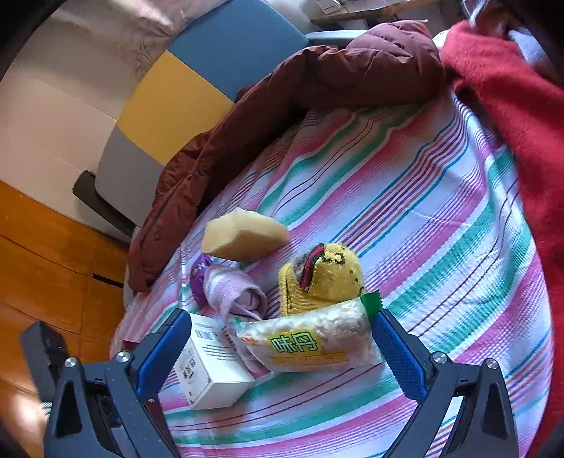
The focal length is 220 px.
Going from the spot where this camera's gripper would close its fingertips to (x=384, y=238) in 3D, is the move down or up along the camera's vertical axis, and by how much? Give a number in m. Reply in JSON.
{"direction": "up", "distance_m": 0.043}

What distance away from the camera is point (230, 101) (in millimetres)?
627

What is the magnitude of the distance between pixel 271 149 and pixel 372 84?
177mm

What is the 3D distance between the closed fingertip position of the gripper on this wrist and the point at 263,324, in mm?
26

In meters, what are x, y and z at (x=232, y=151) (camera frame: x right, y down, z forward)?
(-0.073, -0.142, 0.295)

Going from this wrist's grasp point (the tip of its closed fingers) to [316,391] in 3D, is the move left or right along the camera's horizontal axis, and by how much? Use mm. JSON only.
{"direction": "right", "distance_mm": 26}

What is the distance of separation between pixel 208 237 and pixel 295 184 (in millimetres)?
109

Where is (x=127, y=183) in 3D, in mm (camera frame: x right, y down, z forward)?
(-694, -288, 769)

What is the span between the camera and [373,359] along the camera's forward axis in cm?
11.6

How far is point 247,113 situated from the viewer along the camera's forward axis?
0.790 feet

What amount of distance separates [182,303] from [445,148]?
1.252 ft

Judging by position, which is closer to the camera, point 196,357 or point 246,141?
point 196,357

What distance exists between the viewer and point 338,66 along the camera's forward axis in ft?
0.491

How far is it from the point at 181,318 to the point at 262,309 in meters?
0.108

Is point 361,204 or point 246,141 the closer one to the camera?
point 361,204

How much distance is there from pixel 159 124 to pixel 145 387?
0.879m

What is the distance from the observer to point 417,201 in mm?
148

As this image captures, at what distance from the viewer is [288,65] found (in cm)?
17.9

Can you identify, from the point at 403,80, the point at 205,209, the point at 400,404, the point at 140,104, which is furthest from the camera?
the point at 140,104

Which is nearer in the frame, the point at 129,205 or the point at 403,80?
the point at 403,80

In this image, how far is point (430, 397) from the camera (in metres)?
0.045

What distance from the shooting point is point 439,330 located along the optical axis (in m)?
0.108

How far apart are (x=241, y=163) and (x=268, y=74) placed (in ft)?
0.491

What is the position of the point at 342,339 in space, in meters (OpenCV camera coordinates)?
(0.035, 0.053, 0.113)

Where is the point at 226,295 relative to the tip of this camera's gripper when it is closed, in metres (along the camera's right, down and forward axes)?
(-0.048, 0.004, 0.048)

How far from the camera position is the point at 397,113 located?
179mm

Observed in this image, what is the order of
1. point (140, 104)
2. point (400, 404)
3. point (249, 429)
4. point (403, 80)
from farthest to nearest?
point (140, 104)
point (249, 429)
point (403, 80)
point (400, 404)
